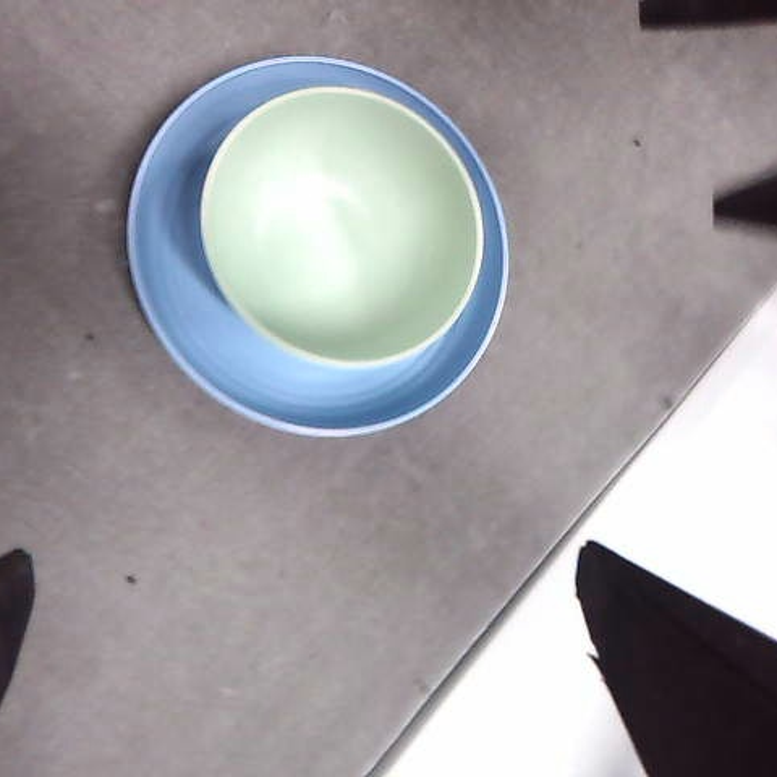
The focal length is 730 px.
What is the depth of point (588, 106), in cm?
44.9
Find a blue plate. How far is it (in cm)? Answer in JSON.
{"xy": [280, 389], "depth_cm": 38.4}
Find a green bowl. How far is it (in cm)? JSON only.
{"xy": [345, 225], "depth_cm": 40.1}
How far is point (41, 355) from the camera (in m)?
0.37
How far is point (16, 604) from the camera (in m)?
0.12
